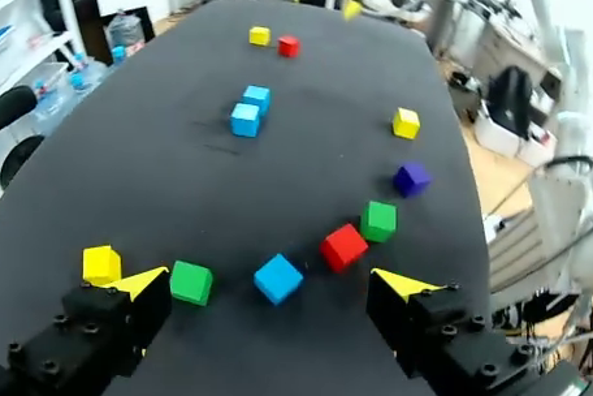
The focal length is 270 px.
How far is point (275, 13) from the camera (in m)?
0.683
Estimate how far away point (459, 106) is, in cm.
160.0
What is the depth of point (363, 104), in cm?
42.1
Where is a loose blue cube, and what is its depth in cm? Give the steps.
Pixel: (277, 279)
Edge pixels: (262, 294), (292, 264)
Span in pixels = √((292 − 262)² + (294 − 264)²) = 42 px
Actual span ≈ 3.6 cm
Depth = focal length × actual span / span in pixels = 270 × 3.6 / 42 = 23.1 cm
